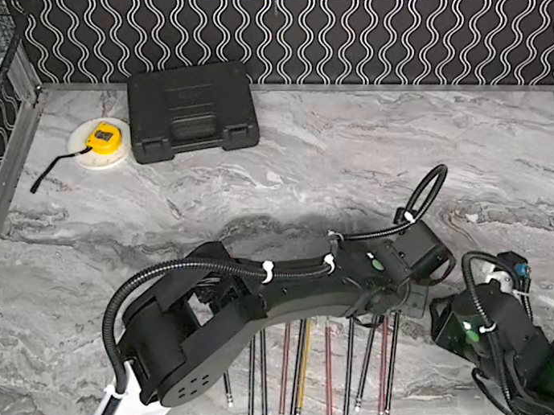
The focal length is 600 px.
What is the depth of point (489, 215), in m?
1.045
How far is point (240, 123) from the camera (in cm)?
109.8
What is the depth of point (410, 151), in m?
1.132
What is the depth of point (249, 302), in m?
0.525
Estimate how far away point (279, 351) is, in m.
0.895
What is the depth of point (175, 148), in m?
1.085
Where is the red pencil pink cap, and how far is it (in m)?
(288, 328), 0.910 m
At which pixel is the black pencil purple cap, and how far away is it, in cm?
(392, 322), 91.7 cm
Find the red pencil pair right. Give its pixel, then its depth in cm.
(386, 329), 91.2 cm
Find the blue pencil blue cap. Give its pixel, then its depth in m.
(350, 343), 0.897 m
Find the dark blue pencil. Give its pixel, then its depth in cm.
(298, 359), 87.9 cm
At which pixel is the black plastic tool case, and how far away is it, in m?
(170, 110), 1.118 m
